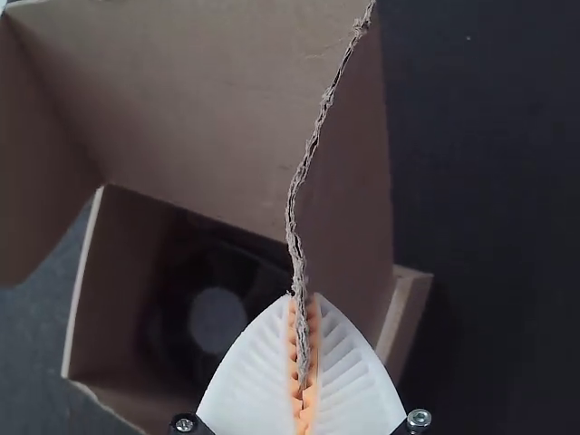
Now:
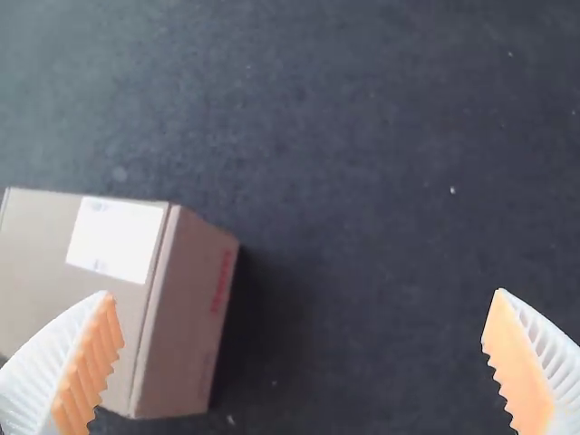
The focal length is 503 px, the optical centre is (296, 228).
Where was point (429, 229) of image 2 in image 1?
out of view
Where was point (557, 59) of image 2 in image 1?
out of view
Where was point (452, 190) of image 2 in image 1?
out of view
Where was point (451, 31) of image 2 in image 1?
out of view
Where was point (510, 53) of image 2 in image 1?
out of view
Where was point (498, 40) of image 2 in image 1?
out of view
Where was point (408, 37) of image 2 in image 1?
out of view
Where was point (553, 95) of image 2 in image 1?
out of view
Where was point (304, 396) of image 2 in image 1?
out of view
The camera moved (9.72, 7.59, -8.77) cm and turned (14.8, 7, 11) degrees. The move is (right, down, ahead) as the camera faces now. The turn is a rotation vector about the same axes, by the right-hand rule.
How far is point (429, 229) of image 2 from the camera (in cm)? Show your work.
Same point in image 1: out of view, so can't triangulate
Depth: about 31.8 cm
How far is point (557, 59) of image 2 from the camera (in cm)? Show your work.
Same point in image 1: out of view, so can't triangulate
Depth: about 32.1 cm
